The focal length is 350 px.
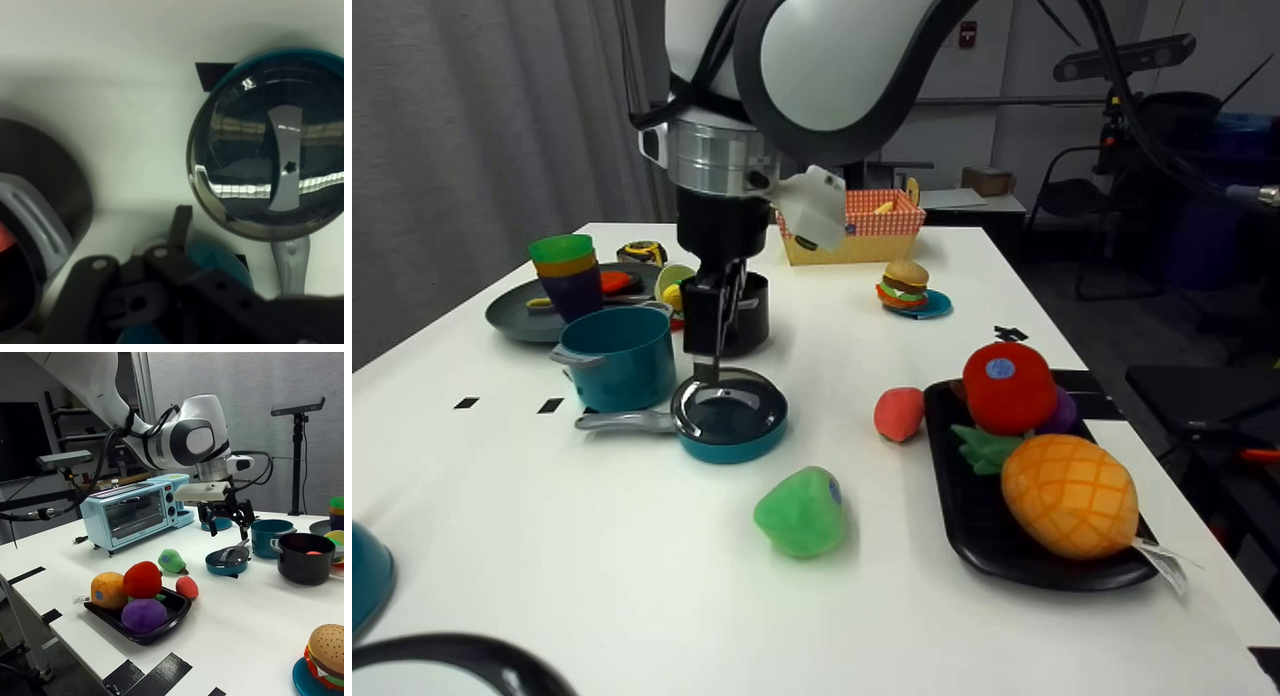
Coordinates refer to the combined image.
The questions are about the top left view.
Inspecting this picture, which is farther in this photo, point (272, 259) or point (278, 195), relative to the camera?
point (272, 259)

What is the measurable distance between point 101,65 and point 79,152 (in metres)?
0.064

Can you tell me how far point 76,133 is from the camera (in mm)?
247

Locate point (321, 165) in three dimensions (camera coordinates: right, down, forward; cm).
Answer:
(8.9, -0.4, 20.1)

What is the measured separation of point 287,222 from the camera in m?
0.221

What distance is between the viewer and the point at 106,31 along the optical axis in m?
0.211

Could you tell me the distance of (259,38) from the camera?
0.197m

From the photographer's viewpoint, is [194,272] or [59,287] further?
[59,287]

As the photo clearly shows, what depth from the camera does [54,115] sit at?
0.796ft

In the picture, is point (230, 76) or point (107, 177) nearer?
point (230, 76)

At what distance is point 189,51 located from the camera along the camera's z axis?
0.208 m

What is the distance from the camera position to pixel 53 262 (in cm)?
19.0

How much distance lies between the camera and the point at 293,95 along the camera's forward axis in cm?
18.8

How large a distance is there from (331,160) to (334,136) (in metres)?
0.015

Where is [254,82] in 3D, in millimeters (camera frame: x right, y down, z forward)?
(45, -49, 188)

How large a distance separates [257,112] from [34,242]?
0.444ft

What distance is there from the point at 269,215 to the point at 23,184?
14.2 cm
